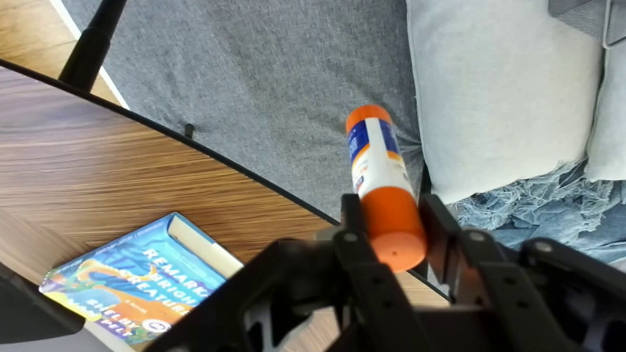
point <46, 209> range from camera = 44cm.
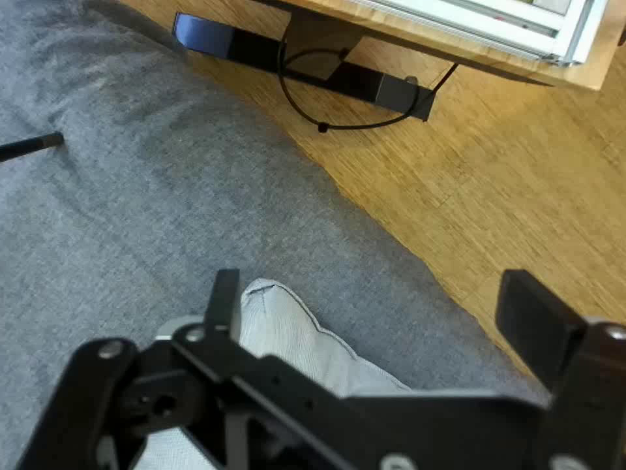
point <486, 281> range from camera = 120cm.
